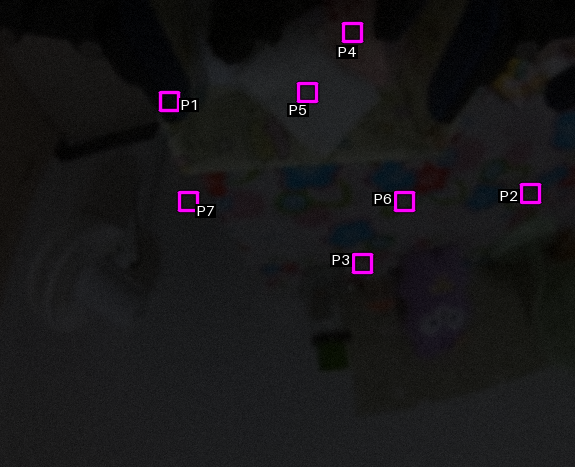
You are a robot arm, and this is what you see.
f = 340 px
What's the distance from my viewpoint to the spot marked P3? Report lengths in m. 0.612 metres
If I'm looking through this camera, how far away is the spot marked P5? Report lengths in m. 0.207 metres
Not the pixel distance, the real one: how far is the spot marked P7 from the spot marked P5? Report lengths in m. 0.750 metres
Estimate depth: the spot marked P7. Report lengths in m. 0.900 metres
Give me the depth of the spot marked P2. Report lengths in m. 0.445 metres
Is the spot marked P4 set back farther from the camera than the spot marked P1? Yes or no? yes
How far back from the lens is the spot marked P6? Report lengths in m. 0.444 metres
